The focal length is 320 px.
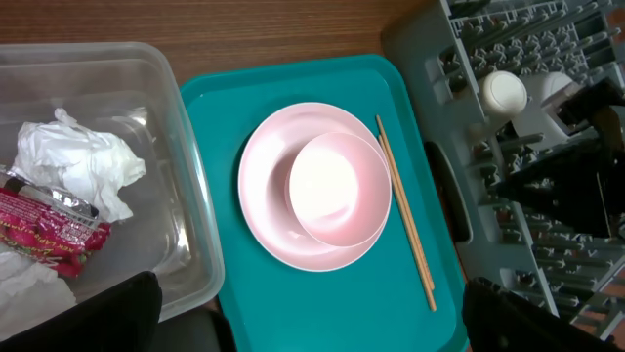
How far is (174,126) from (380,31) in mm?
338

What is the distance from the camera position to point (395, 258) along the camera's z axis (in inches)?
15.83

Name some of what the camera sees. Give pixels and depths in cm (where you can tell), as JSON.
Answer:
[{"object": "napkins", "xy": [79, 167], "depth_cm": 24.9}, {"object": "white cup", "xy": [504, 93], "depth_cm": 36.1}, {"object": "clear tub", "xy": [190, 243]}]

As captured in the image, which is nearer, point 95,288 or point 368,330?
point 95,288

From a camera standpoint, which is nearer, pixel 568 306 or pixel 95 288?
pixel 95 288

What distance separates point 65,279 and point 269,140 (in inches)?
8.53

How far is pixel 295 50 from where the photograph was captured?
389 mm

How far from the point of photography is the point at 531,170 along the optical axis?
1.073 feet

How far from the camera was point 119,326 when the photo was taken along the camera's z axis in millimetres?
76

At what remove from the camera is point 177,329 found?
0.952ft

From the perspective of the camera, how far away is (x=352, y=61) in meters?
0.400

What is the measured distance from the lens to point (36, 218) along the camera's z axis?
8.68 inches

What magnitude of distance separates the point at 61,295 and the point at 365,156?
12.07 inches

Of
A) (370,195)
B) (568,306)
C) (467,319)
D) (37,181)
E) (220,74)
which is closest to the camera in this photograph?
(467,319)

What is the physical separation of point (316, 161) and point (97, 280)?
9.34 inches

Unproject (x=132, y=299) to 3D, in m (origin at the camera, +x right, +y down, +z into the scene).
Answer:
(-0.047, 0.032, 0.081)

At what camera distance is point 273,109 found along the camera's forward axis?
362 millimetres

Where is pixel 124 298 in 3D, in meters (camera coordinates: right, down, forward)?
(-0.047, 0.030, 0.078)
